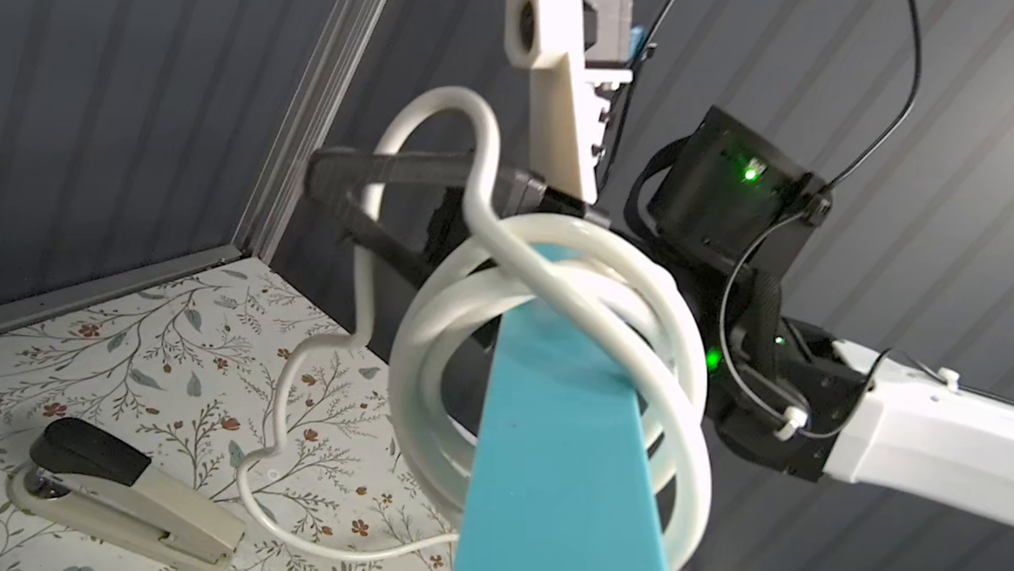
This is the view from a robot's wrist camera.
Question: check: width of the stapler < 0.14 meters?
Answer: yep

